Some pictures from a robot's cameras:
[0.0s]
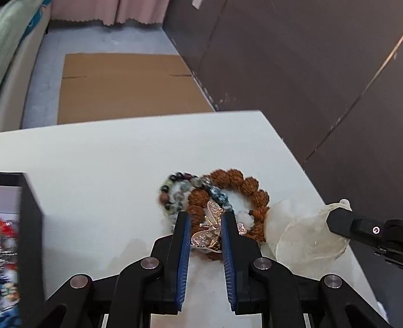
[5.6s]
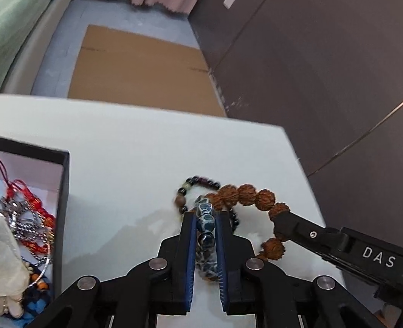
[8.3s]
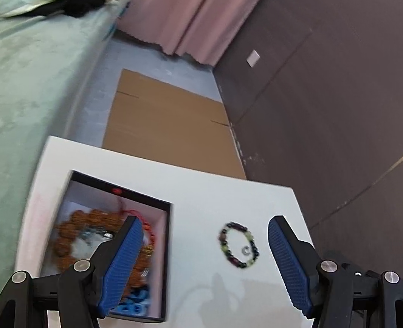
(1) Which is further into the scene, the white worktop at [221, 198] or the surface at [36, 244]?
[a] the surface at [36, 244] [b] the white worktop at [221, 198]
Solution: b
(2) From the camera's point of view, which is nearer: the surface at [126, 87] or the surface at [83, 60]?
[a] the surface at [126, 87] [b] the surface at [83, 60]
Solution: b
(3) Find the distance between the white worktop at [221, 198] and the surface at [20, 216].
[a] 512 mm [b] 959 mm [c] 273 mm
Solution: c
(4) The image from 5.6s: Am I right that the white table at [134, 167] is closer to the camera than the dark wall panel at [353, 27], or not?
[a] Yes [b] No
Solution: a
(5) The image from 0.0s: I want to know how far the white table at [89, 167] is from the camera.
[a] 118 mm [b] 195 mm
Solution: b
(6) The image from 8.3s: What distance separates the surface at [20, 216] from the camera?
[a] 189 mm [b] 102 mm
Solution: a
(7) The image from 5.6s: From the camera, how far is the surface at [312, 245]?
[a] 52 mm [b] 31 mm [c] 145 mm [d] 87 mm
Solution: c
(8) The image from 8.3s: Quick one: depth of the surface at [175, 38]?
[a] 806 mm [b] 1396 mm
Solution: b
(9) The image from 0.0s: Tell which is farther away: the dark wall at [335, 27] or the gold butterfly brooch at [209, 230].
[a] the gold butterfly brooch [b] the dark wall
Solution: b
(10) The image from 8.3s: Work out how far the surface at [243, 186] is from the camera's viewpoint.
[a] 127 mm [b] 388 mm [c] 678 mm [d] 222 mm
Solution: b
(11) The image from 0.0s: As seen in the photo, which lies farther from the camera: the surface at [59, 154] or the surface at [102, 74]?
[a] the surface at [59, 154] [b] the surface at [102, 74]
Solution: b
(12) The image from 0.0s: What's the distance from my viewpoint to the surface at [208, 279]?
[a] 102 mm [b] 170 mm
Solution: b
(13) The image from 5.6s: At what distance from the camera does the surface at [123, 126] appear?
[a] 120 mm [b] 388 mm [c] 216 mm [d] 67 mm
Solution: c
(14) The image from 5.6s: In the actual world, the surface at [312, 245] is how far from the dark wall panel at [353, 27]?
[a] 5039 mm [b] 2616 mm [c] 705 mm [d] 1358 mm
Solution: c
